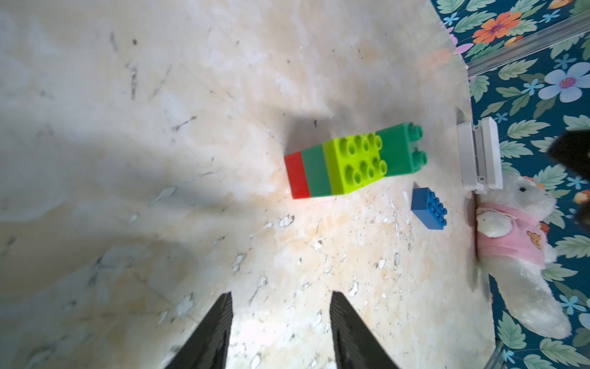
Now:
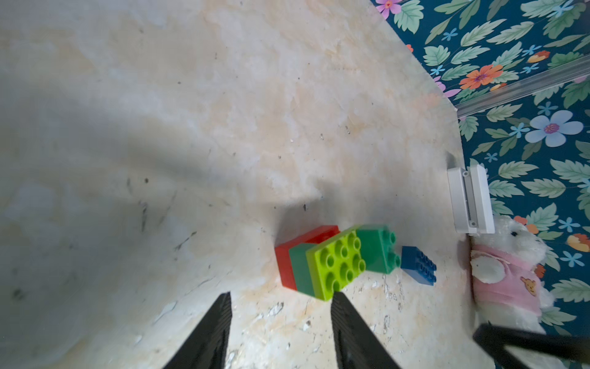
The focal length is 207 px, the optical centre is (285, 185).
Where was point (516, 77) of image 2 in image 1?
[534, 27]
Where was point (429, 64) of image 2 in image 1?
[443, 11]
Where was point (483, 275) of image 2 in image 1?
[489, 229]
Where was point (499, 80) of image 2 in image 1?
[516, 32]
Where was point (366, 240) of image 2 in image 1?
[388, 141]
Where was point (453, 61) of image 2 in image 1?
[468, 7]
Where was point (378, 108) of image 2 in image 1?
[391, 41]
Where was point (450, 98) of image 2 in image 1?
[462, 54]
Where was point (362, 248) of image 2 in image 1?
[383, 150]
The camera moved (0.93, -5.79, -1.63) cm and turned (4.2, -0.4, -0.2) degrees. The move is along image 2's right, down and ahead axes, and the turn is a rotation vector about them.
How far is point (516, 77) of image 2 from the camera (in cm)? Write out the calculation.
Same point in image 1: (534, 27)
Lens distortion: small, but non-square pixels can throw off triangulation
Depth ≈ 57.5 cm
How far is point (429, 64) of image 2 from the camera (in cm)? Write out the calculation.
Same point in image 1: (443, 11)
Lens distortion: small, but non-square pixels can throw off triangulation
Depth ≈ 53.9 cm
